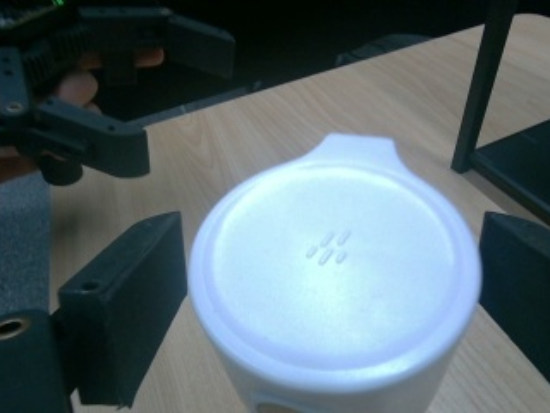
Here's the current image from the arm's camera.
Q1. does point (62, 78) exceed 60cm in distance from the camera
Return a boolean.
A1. false

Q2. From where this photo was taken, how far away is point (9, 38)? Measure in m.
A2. 0.223m

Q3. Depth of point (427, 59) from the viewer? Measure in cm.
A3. 51.5cm

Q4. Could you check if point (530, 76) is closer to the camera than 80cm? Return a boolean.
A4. true

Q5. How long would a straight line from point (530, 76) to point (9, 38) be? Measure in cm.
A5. 52.2cm

